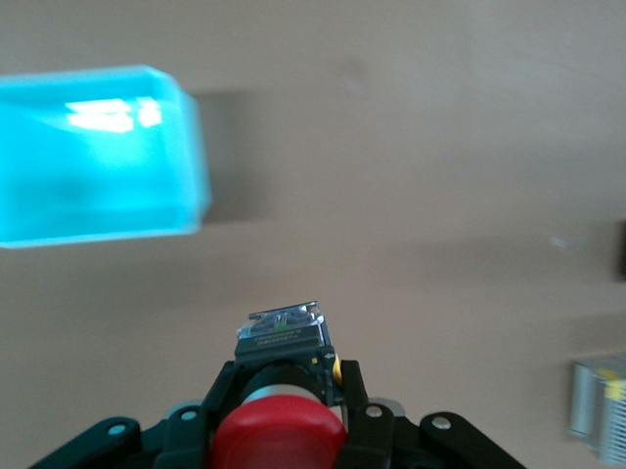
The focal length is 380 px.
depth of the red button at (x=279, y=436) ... 3.9 inches
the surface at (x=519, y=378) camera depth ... 15.6 inches
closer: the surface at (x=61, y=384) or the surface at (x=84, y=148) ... the surface at (x=84, y=148)
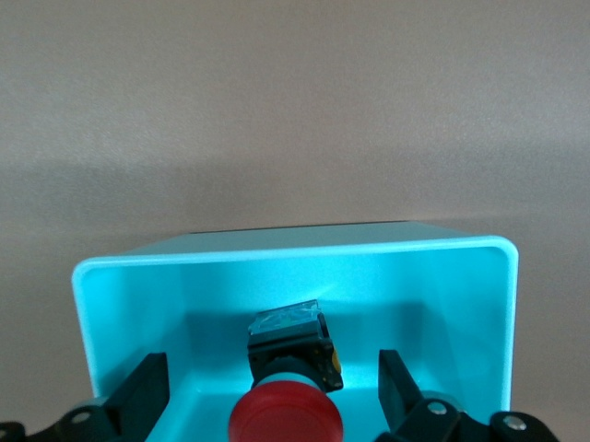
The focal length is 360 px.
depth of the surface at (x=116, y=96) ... 6.9 inches
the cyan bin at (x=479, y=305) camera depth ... 5.2 inches
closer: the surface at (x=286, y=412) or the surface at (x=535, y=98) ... the surface at (x=286, y=412)
